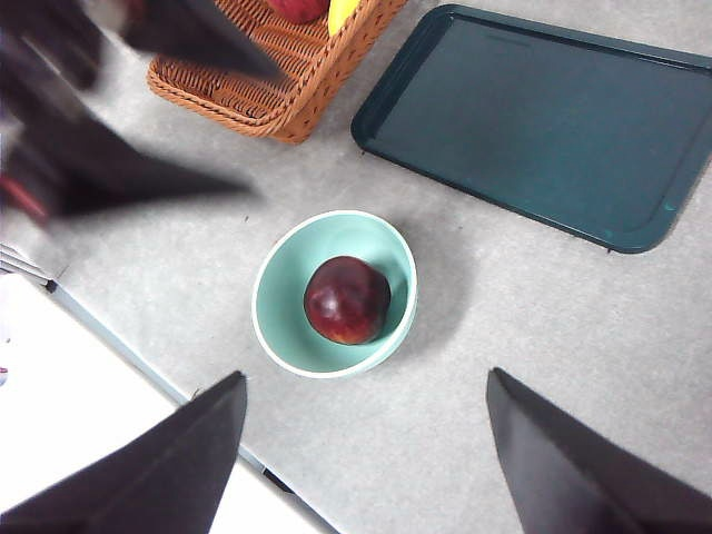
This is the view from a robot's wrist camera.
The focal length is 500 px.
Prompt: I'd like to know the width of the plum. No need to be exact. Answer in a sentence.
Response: It measures about 6 cm.

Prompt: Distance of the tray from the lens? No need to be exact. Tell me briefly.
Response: Roughly 39 cm.

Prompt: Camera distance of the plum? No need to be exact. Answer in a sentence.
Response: I'd say 33 cm.

